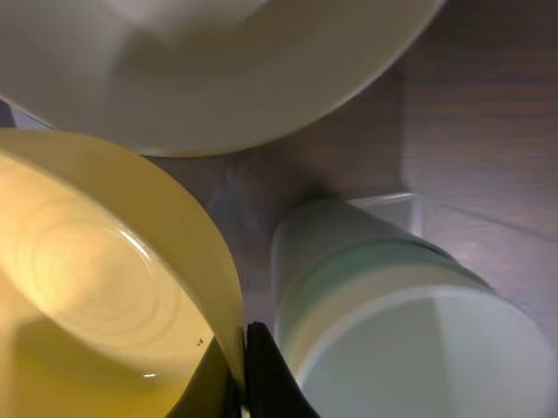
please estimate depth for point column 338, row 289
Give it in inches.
4.7 in or so.
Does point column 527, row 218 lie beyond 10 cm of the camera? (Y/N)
Y
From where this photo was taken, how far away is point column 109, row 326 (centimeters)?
Roughly 13.1 cm.
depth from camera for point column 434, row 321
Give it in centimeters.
Around 11.4 cm.
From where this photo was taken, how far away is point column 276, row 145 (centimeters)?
Close to 21.3 cm.
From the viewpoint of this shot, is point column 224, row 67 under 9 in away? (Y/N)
Y
